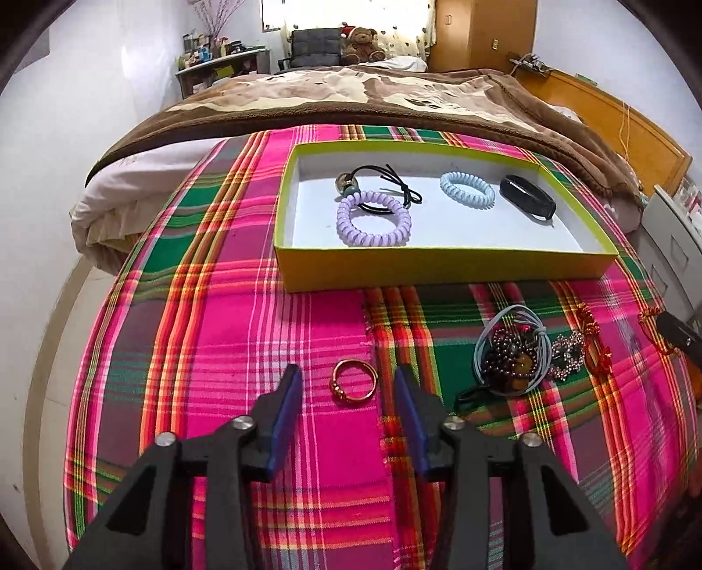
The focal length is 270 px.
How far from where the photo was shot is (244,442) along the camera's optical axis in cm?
7.0

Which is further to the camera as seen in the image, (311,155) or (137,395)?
(311,155)

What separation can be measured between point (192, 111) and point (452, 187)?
27.87 inches

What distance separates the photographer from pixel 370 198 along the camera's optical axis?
19.0cm

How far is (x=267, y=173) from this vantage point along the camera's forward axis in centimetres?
24.0

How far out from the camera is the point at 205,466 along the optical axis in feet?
0.203

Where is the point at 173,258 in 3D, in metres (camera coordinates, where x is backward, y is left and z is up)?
(-0.169, 0.129, 0.032)

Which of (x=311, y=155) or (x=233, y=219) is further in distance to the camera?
(x=311, y=155)

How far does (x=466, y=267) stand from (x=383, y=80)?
4.586ft

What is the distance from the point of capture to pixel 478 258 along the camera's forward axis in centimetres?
13.7

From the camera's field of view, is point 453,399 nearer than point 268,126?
Yes

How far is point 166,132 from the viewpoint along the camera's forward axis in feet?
1.297

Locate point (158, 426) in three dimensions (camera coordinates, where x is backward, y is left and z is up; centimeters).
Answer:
(-10.3, 9.7, -6.4)

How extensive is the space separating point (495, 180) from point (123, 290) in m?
0.361

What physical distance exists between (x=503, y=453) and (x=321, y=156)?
25.1cm

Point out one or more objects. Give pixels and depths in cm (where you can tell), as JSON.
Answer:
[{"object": "blue coil band", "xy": [467, 189]}, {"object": "plaid cloth", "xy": [228, 307], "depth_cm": 14.7}, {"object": "yellow-green tray", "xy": [443, 272], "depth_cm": 14.7}, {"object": "purple coil band", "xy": [373, 219]}, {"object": "gold ring", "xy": [353, 379]}, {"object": "black hair tie", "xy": [386, 189]}]

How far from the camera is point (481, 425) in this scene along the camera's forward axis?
0.109 meters

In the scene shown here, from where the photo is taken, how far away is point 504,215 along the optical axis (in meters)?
0.205
